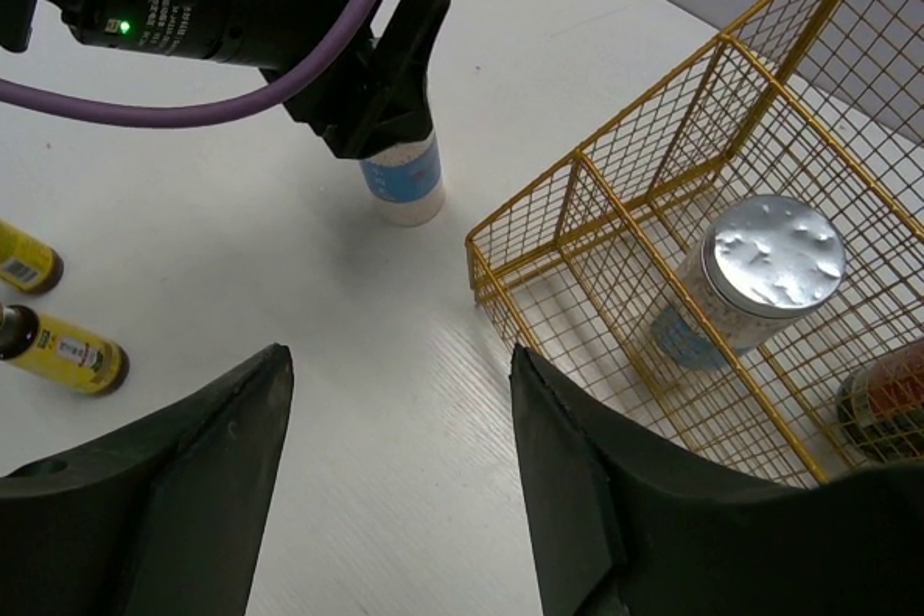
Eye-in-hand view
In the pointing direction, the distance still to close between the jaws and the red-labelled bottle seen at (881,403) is 3.0 inches.
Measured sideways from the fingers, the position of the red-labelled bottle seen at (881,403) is 9.8 inches to the right.
